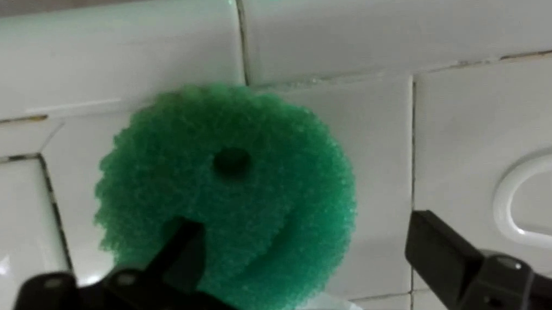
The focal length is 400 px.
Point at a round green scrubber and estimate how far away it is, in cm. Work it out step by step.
Pixel: (269, 194)
Edges: (111, 149), (350, 238)
Size in pixels = √((350 - 111)² + (238 - 149)²) = 255 px
True size ≈ 9.8 cm
Depth = focal length · true size / size in pixels = 400 · 9.8 / 255 = 15.4 cm
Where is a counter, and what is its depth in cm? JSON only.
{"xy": [378, 146], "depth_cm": 18.5}
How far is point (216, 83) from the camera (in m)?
0.172
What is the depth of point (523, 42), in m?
0.176
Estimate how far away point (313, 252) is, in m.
0.152
